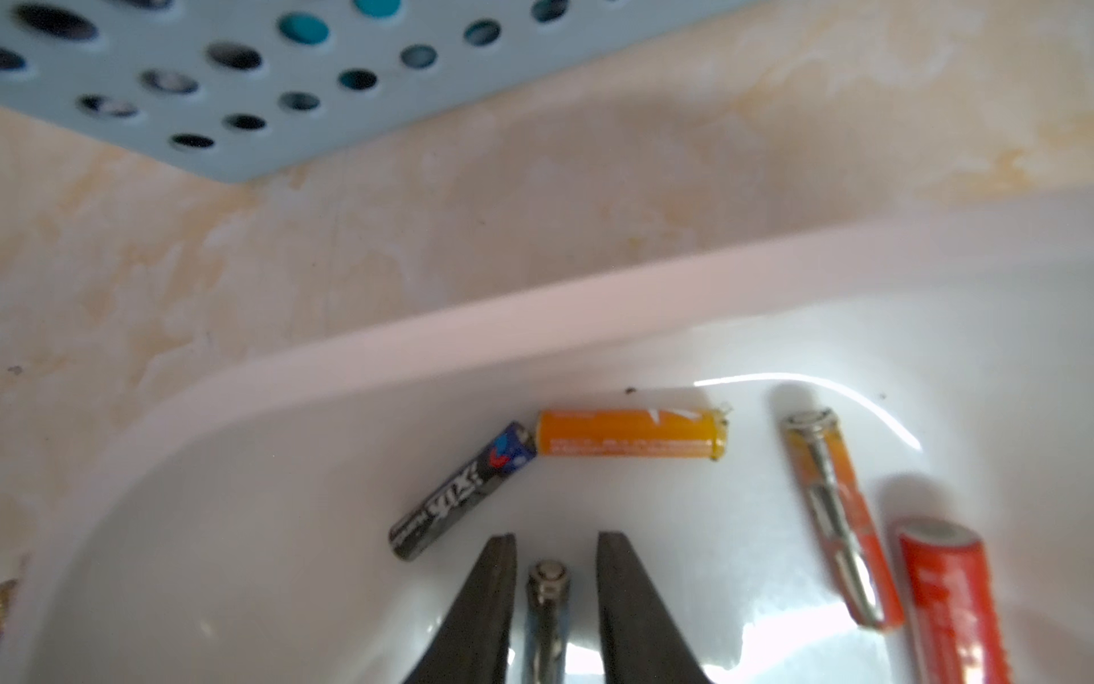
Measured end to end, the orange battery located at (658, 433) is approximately 1.7 inches.
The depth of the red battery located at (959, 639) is 3.2 inches.
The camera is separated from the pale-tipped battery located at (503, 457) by 3.8 inches.
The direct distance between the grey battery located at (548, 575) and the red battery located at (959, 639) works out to 3.4 inches.
